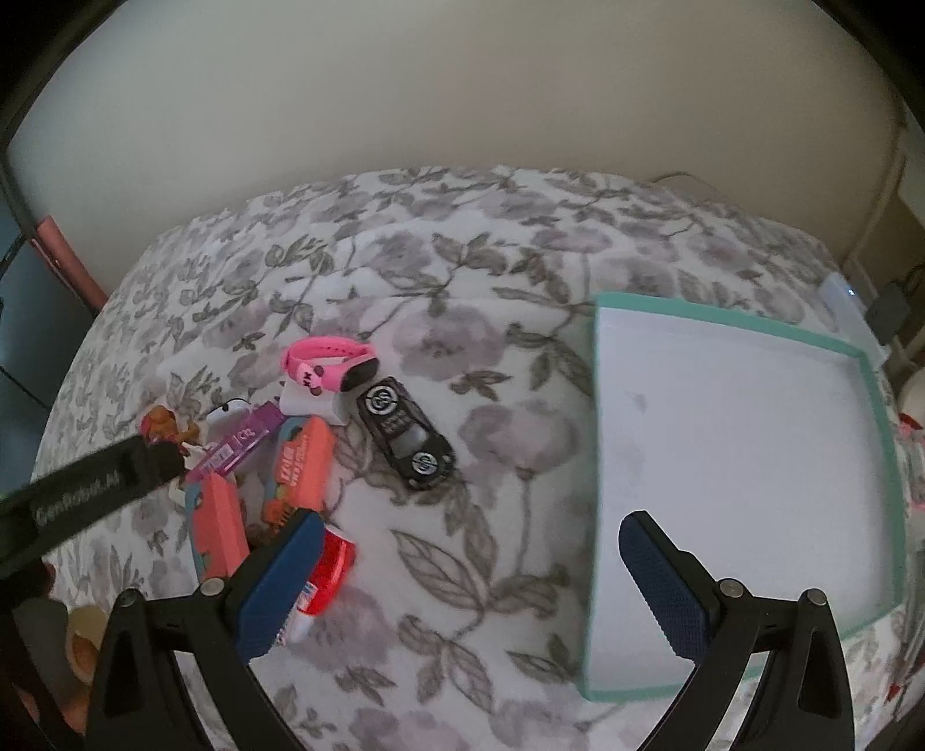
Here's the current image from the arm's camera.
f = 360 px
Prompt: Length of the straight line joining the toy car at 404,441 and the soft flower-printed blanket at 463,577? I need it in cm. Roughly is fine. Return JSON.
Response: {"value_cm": 8}

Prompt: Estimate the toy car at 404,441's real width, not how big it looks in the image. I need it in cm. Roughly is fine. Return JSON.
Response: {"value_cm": 3}

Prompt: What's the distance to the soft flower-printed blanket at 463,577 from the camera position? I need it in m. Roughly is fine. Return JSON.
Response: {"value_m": 0.17}

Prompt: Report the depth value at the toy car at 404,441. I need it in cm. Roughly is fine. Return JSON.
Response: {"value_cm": 19}

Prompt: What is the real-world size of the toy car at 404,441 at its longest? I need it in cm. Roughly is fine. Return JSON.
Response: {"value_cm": 7}

